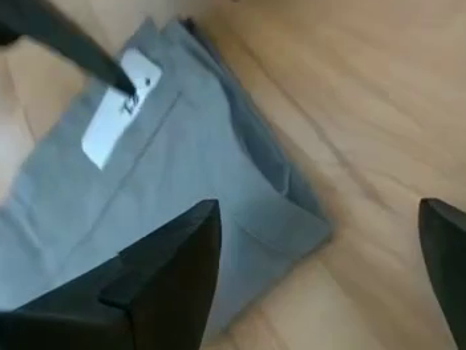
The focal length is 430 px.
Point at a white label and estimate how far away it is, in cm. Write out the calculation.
Position in the image: (118, 108)
Edges: (86, 154), (146, 59)
Span in pixels = √((146 - 86)² + (154 - 59)²) = 112 px
Physical span ≈ 5.1 cm
Depth = focal length × physical span / span in pixels = 430 × 5.1 / 112 = 19.6 cm
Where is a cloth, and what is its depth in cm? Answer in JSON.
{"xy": [195, 153], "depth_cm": 15.5}
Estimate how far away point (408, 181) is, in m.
0.114
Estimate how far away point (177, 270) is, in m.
0.075
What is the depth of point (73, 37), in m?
0.136
